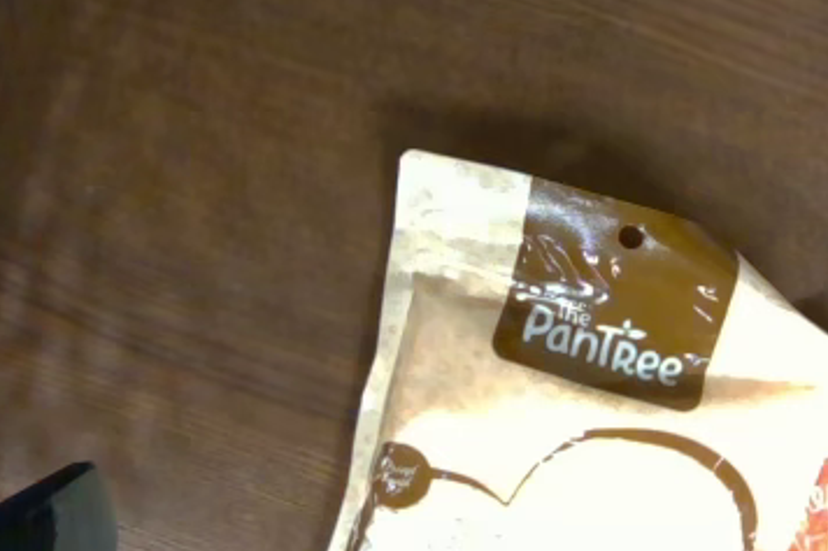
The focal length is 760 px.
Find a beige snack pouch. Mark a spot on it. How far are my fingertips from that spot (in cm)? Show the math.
Where the fingertips would meet: pixel (483, 502), depth ≈ 9.5 cm
Beige snack pouch: pixel (605, 391), depth ≈ 24.5 cm
Forward = object depth − fingertip depth = 24.5 − 9.5 = 15.0 cm
Right of the fingertips ≈ 3.8 cm
Down from the fingertips ≈ 1.7 cm
Distance = √(forward² + right² + down²) = √(15.0² + 3.8² + 1.7²) = 15.6 cm
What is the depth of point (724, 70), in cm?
27.2
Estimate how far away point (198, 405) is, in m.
0.27
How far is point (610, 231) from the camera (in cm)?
24.1
